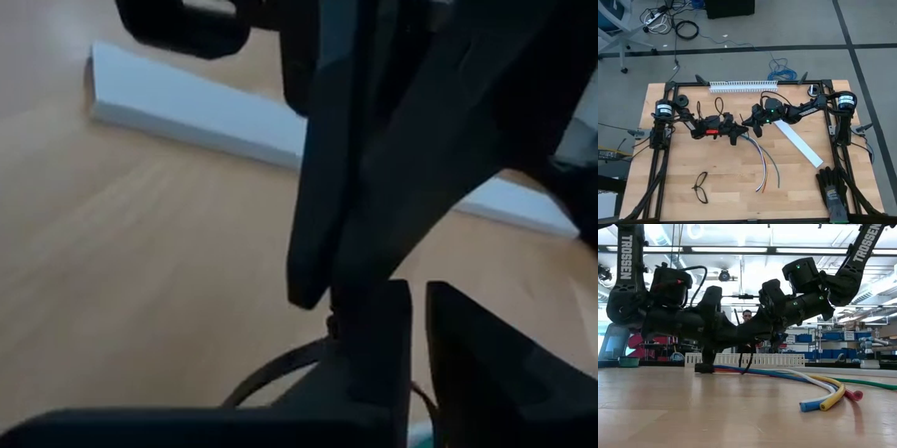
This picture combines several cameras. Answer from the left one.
What offset, measured in the gripper's frame, separates the fingertips from the ziptie @ (281, 373)? From the current fingertip position, the ziptie @ (281, 373) is reached by moving 4 cm to the left, 4 cm down and 3 cm forward.
